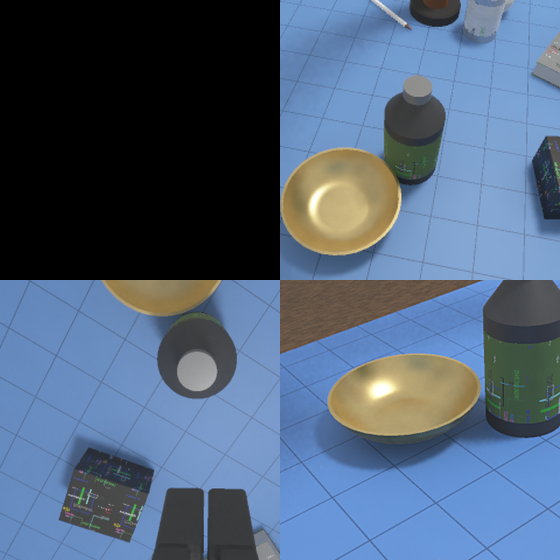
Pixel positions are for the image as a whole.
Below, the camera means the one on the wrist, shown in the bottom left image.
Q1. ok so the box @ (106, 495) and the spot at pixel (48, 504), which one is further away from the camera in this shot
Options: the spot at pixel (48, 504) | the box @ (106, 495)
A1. the spot at pixel (48, 504)

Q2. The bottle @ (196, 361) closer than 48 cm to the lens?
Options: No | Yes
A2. Yes

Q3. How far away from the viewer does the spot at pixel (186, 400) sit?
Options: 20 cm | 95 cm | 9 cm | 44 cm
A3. 44 cm

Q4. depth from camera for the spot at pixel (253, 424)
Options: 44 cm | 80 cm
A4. 44 cm

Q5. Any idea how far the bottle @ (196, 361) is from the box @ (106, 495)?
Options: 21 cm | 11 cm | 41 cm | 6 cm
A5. 21 cm

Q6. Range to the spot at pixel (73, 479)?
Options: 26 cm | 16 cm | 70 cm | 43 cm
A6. 43 cm

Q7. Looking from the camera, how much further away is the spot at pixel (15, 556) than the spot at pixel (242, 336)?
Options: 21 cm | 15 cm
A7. 15 cm

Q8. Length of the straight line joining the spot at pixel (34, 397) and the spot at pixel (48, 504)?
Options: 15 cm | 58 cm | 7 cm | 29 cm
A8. 15 cm

